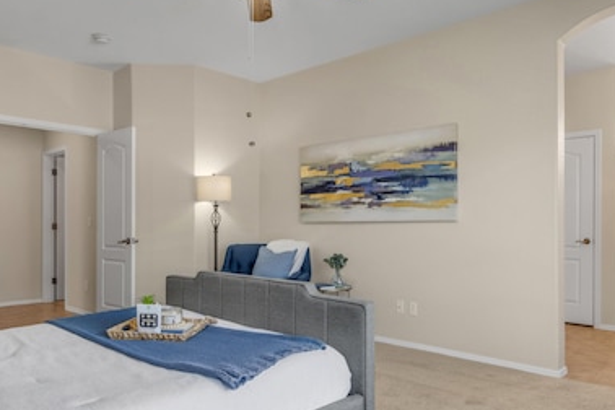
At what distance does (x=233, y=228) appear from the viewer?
5.57m

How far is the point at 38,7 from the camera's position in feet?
12.9

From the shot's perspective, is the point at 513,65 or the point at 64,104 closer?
the point at 513,65

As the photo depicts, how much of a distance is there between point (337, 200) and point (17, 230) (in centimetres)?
459

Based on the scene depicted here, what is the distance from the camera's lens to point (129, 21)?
4172 millimetres

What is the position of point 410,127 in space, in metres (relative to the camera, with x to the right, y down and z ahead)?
(0.91, -0.68, 4.47)

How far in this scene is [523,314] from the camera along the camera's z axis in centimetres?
369

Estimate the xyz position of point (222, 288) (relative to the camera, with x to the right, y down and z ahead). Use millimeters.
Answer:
(-495, 494, 3009)

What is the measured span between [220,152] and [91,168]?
170 centimetres

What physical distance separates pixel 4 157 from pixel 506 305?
6430mm

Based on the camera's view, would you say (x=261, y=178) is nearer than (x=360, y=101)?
No

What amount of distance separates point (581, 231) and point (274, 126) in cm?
353

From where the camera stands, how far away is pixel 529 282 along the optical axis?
3.67 meters

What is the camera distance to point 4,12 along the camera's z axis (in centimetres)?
402

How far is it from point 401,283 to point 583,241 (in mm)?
2230

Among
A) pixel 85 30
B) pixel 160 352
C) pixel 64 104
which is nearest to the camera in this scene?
pixel 160 352

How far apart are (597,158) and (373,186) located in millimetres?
2483

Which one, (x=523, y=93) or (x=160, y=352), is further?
(x=523, y=93)

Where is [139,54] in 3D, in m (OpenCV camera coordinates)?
(-1.57, -1.41, 4.94)

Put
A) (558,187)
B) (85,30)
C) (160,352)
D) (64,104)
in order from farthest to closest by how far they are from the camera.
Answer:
(64,104) > (85,30) > (558,187) > (160,352)

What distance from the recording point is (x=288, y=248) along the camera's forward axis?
497 centimetres

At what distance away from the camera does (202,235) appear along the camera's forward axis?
531 cm

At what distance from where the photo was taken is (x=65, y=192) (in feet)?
21.3
